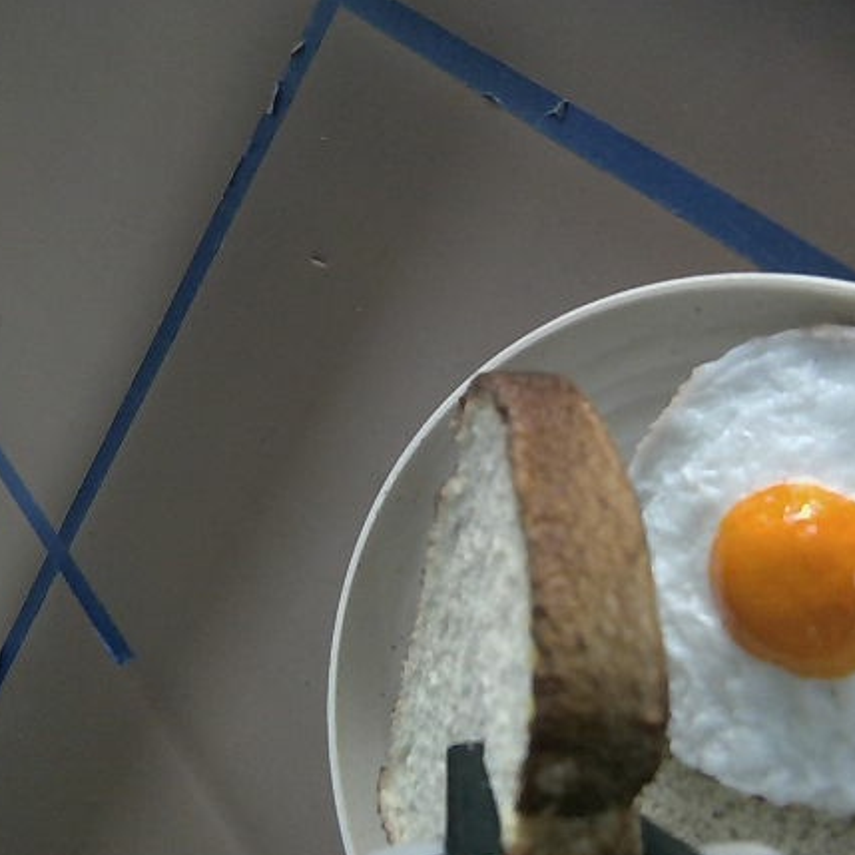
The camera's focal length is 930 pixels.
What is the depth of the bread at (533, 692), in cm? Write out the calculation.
Real span: about 6.0 cm
Edge pixels: (505, 850), (587, 403)
Apparent span = sqrt((587 - 505)^2 + (850 - 403)^2) = 454 px
Distance from the camera = focal length * real span / apparent span = 930 * 6.0 / 454 = 12.3 cm
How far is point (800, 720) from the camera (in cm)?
17.6
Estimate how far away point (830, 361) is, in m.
0.18
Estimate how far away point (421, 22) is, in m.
0.28
